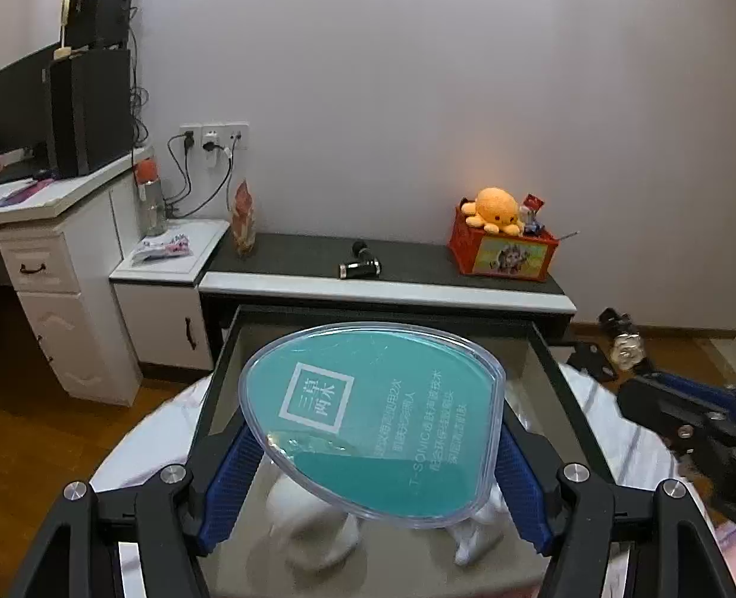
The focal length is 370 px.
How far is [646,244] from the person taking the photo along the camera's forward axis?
1376 mm

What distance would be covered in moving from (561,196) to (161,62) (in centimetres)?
152.8

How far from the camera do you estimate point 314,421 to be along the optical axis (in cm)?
8.8

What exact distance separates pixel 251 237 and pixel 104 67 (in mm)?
747

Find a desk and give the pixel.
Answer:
(22, 210)

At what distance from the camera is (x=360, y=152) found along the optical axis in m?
1.137

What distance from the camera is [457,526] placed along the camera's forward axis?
19.8 centimetres

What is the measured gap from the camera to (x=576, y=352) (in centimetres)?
149.8

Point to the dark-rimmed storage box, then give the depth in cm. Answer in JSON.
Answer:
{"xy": [212, 388], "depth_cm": 24.0}

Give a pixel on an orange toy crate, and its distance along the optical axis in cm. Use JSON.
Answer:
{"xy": [504, 240], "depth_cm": 110.0}

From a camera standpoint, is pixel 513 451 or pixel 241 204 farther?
pixel 241 204

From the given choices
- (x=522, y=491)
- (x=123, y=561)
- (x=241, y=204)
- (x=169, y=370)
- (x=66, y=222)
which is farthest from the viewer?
(x=169, y=370)

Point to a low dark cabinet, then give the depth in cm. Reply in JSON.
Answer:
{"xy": [391, 275], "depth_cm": 109.9}

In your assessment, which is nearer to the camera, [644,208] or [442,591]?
[442,591]

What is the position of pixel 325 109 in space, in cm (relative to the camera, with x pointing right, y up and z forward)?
(-13.4, 60.1, 104.8)

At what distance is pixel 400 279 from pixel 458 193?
1.359 feet

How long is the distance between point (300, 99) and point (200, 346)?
83.5 cm

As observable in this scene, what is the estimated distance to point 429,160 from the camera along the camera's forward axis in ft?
3.818

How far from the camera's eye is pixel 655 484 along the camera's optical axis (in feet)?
0.769

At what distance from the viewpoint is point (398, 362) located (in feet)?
0.327

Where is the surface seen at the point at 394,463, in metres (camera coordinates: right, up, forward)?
(0.006, -0.040, 0.083)
